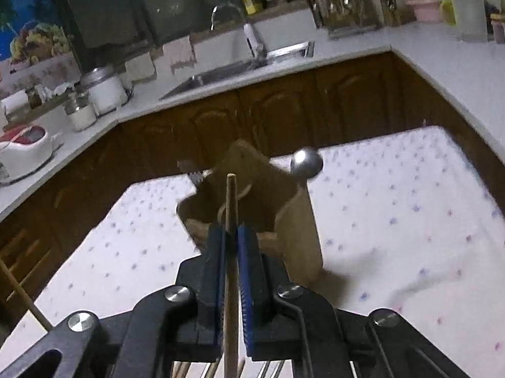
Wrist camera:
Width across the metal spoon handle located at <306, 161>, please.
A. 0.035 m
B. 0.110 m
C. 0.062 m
A. 0.035 m
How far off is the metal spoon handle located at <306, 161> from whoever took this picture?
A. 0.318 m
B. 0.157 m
A. 0.318 m
